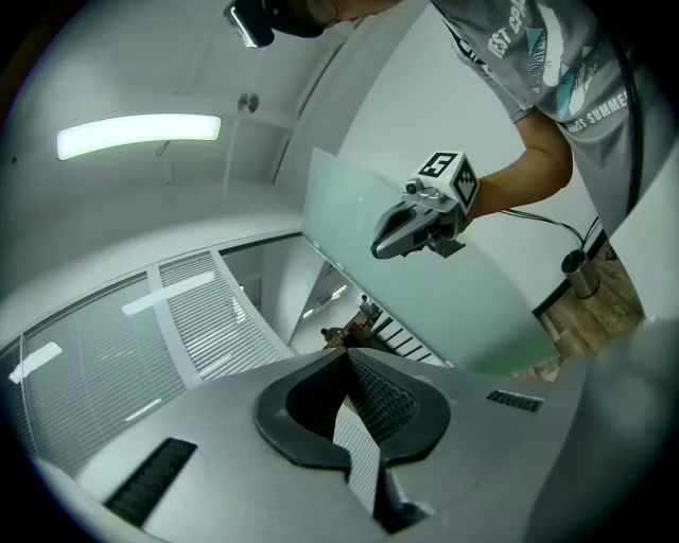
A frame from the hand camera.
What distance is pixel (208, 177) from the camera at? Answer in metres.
It's roughly 1.51 metres from the lens.
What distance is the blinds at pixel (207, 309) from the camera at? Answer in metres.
It's roughly 0.74 metres from the lens.
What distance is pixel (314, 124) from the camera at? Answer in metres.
It's roughly 1.48 metres from the lens.
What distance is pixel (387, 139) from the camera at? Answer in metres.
It's roughly 1.01 metres from the lens.
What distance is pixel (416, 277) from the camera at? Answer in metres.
It's roughly 1.15 metres from the lens.
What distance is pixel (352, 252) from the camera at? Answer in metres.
It's roughly 1.38 metres from the lens.
